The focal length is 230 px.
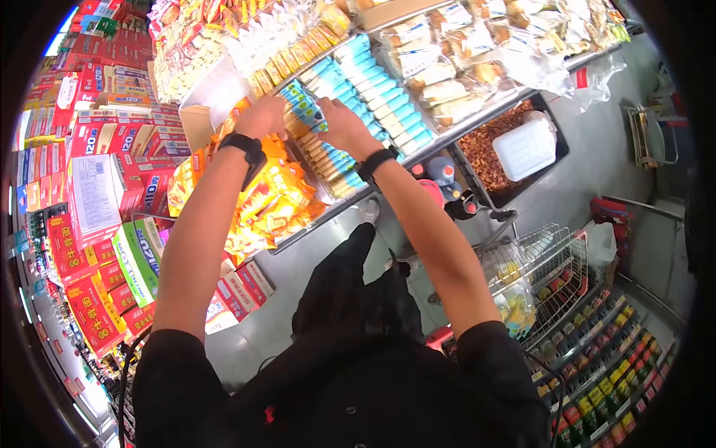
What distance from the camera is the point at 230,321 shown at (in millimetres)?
1163

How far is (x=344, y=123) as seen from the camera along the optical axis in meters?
0.35

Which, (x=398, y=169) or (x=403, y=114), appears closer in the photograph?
(x=398, y=169)

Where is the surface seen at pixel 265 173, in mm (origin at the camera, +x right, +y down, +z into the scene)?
(-151, -82, 368)

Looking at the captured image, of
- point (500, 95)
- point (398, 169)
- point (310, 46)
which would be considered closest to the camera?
point (398, 169)

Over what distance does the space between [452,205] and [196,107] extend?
1.22 m

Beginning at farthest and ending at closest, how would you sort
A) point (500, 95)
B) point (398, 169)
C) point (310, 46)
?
point (500, 95), point (310, 46), point (398, 169)

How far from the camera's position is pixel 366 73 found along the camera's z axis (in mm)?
475

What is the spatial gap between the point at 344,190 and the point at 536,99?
1128 millimetres

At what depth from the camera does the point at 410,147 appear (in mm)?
498

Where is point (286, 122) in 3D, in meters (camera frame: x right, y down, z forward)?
(-0.154, -0.229, 0.481)

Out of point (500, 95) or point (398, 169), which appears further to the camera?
point (500, 95)

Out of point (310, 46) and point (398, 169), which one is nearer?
point (398, 169)

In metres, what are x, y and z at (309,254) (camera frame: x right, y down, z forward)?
(-0.317, 0.234, 1.620)

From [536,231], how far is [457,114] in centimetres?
83.0

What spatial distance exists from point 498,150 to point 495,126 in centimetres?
15.6

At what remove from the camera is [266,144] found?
0.36 m

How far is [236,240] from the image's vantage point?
1.573 feet

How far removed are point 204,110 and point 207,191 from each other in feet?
2.44

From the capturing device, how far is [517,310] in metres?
0.68

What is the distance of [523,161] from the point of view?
71.8 cm

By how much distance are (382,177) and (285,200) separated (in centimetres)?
20.5

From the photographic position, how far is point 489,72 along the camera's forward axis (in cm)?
39.3
